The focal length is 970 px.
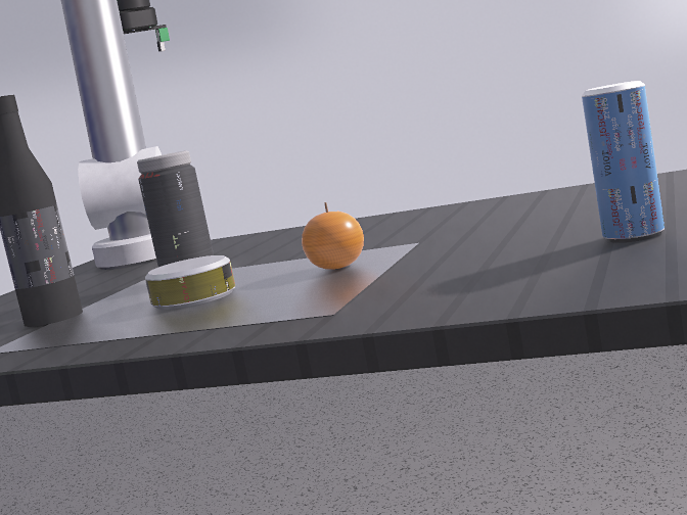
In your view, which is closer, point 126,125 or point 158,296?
point 158,296

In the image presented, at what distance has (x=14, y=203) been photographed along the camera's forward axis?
96.1cm

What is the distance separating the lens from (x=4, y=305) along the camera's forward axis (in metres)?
1.180

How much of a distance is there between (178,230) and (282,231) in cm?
33.5

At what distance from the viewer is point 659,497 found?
2326 mm

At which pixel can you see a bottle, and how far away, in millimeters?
[30, 223], 966 millimeters

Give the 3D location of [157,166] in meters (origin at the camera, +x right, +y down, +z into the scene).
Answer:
(-0.199, -0.098, 1.042)

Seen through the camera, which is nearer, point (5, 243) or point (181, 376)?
point (181, 376)

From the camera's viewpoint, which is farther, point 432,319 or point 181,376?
point 181,376

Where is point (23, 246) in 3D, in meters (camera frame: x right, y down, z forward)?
(-0.320, -0.011, 0.968)

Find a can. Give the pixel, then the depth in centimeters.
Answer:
(190, 282), 92.0 centimeters

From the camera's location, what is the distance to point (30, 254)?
3.181 feet

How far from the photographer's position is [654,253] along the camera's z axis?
30.25 inches

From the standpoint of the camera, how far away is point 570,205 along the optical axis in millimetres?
1096

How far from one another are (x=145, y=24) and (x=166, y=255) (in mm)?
897

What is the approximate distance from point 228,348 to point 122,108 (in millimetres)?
690

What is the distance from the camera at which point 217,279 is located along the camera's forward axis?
93.3cm

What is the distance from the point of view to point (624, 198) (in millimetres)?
822

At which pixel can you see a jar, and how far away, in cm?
(174, 207), 104.7 cm

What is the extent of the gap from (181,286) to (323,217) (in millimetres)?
155
